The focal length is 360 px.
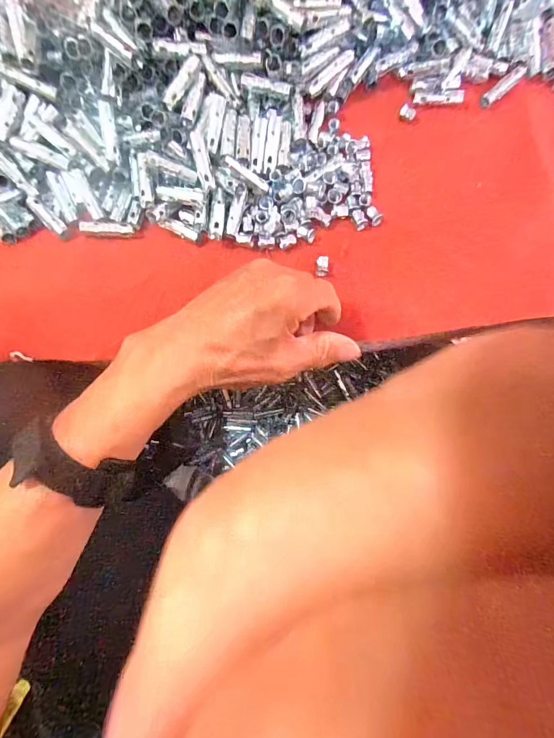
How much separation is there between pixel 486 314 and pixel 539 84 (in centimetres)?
20.9

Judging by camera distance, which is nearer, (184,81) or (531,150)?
(184,81)

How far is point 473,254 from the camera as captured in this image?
0.942 feet

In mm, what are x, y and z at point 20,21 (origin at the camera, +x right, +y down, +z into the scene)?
(-187, -253, 260)

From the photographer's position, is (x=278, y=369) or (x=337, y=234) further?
(x=337, y=234)

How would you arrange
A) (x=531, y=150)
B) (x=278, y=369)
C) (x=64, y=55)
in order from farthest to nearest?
(x=531, y=150), (x=64, y=55), (x=278, y=369)

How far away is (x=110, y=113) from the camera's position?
26.7cm

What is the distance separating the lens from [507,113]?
0.30 m

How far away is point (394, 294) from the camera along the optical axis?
285 mm

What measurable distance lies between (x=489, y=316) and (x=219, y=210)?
22.5cm

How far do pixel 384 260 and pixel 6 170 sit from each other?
0.979 feet

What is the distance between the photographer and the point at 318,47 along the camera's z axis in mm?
275

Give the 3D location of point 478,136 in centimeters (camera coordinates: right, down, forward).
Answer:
(17.0, -19.6, 30.2)

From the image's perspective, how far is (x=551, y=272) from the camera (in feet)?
0.91

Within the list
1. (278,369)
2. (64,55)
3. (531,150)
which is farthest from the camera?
(531,150)

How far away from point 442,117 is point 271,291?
0.782 feet

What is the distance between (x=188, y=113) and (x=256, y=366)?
0.20m

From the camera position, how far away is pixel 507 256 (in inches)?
11.24

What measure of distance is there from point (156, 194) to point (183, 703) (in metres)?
0.30

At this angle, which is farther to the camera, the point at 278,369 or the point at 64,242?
the point at 64,242

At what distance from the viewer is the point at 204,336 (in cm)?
21.4

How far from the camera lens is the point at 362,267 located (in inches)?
11.18

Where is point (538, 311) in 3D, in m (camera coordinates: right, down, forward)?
(0.197, -0.043, 0.269)
